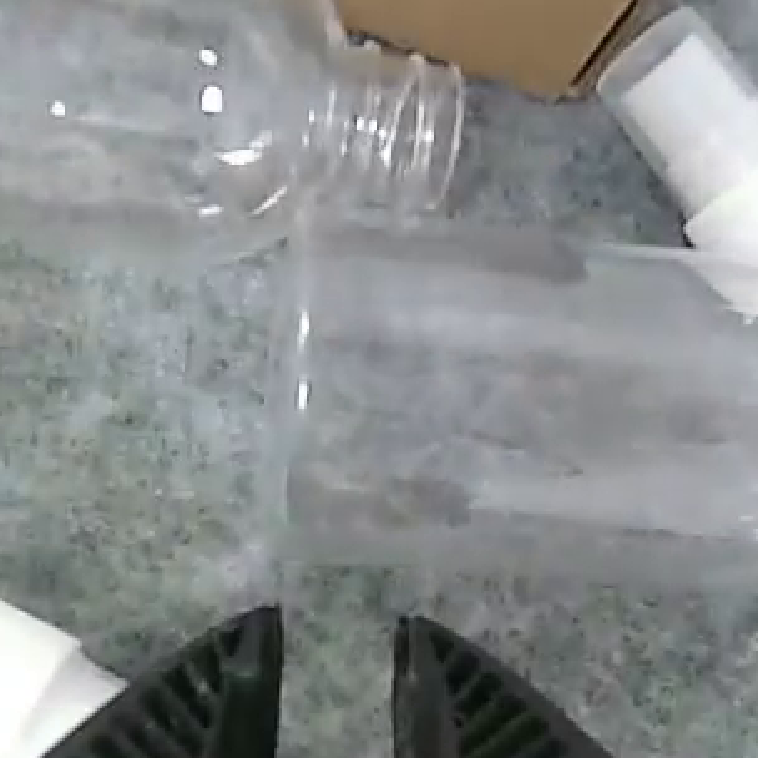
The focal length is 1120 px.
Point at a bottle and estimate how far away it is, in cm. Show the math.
Position in the image: (502, 400)
Edges: (700, 590), (727, 262)
Size in pixels = √((727 - 700)² + (590 - 262)²) = 329 px
Physical size ≈ 4.6 cm
Depth = focal length × physical size / size in pixels = 1120 × 4.6 / 329 = 15.7 cm
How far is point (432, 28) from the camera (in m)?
0.164
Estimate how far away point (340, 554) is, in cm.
14.9
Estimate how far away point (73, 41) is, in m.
0.154
